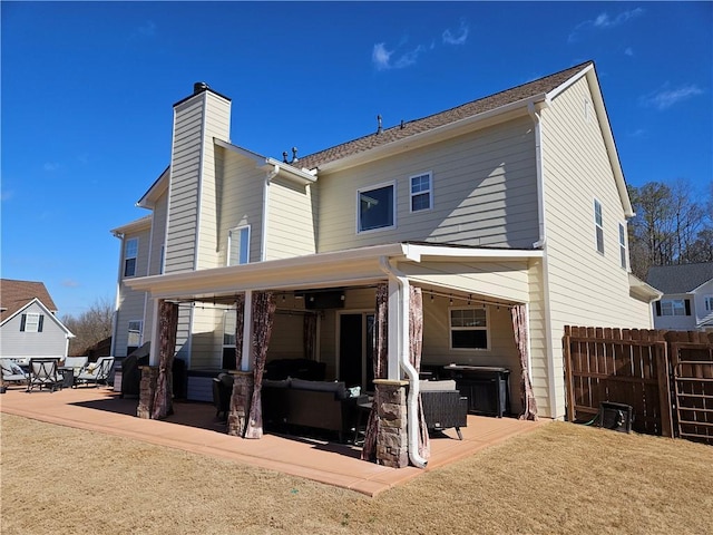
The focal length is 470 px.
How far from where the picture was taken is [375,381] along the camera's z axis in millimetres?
5941

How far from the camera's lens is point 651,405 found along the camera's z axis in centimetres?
835

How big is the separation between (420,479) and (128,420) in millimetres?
6418

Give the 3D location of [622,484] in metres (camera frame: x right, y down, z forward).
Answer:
(3.02, 2.46, 5.29)

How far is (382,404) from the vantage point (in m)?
5.89

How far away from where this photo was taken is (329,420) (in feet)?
23.0

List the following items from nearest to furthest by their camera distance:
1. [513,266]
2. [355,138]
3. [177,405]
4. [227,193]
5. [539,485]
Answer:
[539,485] < [513,266] < [177,405] < [227,193] < [355,138]

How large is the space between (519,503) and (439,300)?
6.37 m

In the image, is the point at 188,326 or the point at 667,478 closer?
the point at 667,478

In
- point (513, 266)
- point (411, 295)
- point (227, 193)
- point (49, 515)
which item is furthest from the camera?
point (227, 193)

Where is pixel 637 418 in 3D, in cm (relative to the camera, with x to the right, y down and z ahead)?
(512, 275, 848)

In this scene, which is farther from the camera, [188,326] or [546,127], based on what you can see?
[188,326]

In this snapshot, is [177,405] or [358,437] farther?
[177,405]

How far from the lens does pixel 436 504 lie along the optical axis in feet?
14.7

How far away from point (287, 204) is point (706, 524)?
417 inches

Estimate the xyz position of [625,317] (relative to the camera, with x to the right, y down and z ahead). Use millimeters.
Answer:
(8242, 1519, 14266)

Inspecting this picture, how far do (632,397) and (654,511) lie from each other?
15.2 feet

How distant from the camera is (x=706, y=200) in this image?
34594mm

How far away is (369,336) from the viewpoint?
11938 mm

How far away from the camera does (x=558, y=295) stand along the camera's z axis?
966 centimetres

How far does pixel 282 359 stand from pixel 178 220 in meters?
5.00

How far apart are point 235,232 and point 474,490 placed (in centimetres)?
967

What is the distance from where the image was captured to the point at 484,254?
24.3 ft
